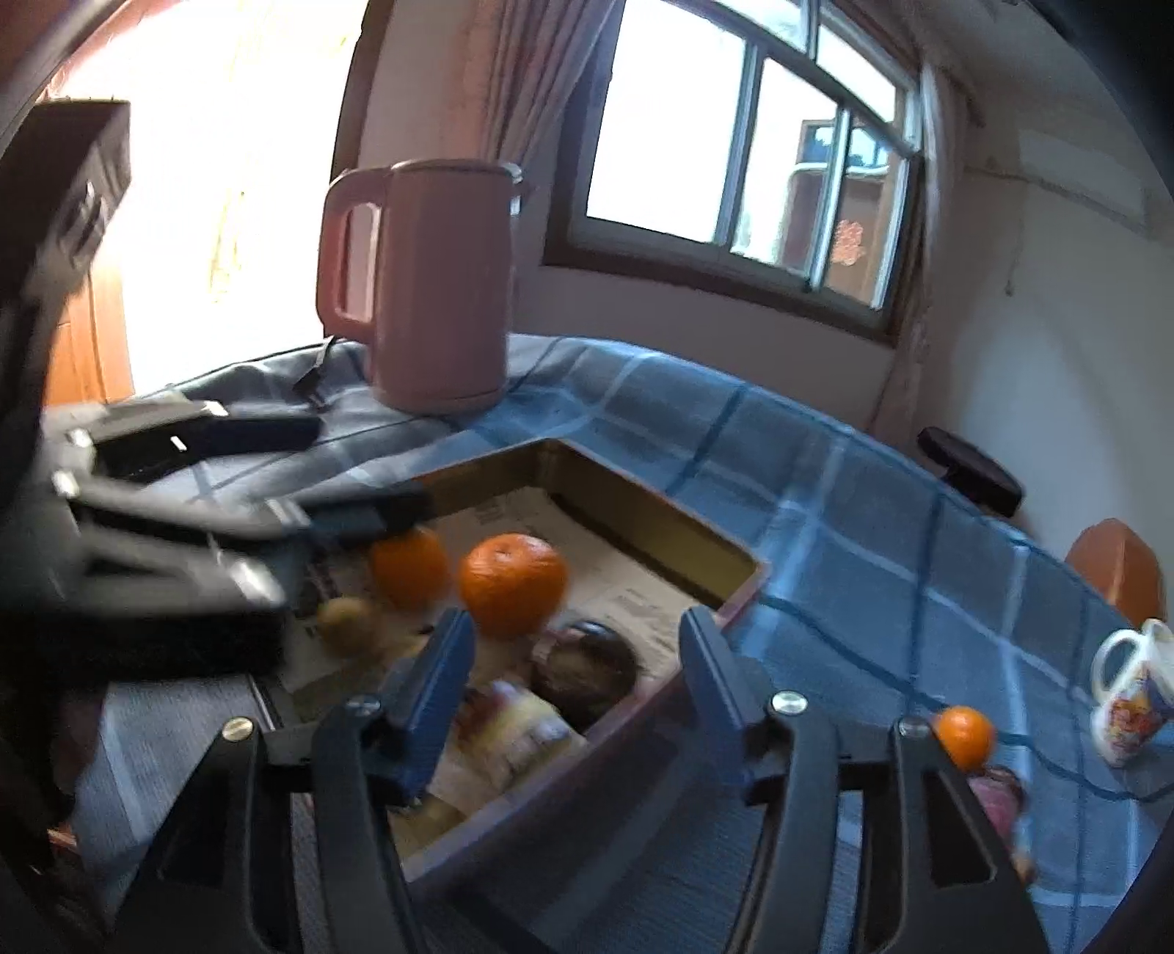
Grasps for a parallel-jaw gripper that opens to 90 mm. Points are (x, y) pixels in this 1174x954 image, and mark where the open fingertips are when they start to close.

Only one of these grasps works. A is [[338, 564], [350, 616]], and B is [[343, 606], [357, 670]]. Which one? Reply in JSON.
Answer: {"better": "B", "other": "finger_hits_object"}

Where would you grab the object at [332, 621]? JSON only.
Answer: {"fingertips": [[306, 636], [395, 633]]}

